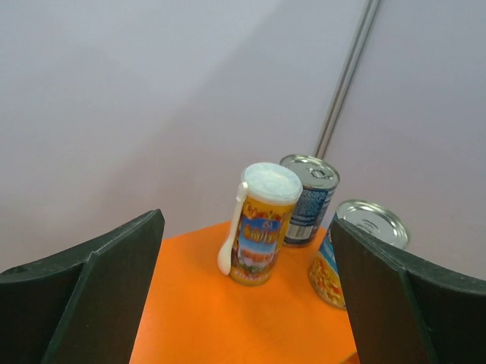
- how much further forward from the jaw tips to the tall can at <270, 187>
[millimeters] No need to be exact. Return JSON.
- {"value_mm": 111}
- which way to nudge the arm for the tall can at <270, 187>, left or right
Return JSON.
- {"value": "right"}
